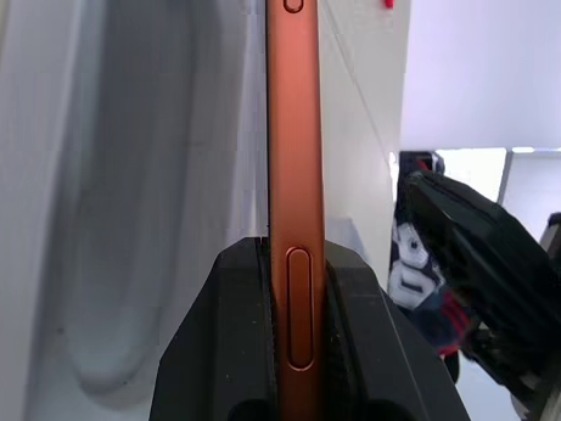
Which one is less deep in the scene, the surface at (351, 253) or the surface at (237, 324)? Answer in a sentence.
Checking the surface at (351, 253) against the surface at (237, 324), the one with less depth is the surface at (237, 324).
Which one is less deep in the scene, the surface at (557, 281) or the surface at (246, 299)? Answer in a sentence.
Checking the surface at (557, 281) against the surface at (246, 299), the one with less depth is the surface at (246, 299).
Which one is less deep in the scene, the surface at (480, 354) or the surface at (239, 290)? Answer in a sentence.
Checking the surface at (480, 354) against the surface at (239, 290), the one with less depth is the surface at (239, 290).
